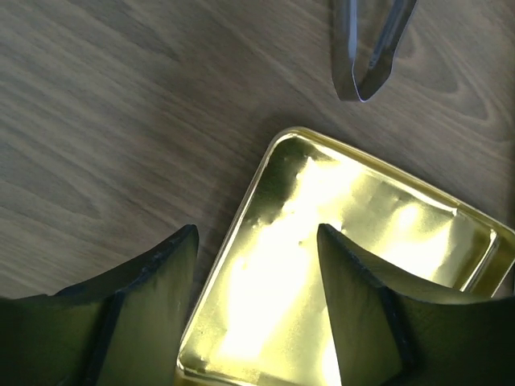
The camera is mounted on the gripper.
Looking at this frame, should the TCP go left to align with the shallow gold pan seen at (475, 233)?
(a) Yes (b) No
b

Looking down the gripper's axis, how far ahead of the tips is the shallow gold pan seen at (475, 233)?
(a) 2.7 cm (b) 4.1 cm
a

